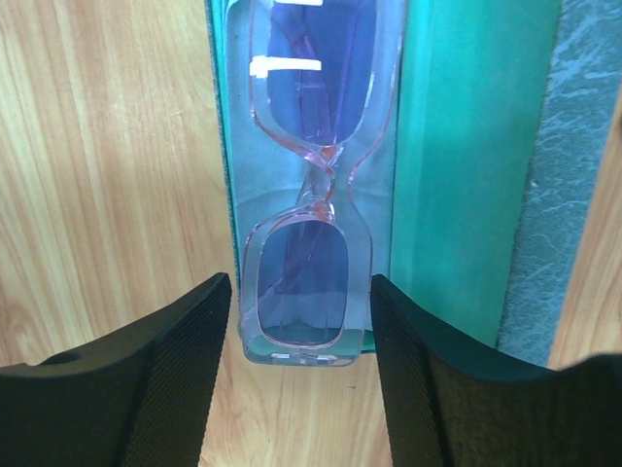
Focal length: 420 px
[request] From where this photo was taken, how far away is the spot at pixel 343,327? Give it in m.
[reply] 0.158
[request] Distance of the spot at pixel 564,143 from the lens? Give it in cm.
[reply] 7.9
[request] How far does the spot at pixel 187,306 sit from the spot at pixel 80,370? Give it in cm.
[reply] 4.5
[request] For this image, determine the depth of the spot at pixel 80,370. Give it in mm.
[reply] 66
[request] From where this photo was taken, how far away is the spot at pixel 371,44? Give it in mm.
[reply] 126
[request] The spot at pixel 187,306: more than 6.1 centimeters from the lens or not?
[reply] Yes.
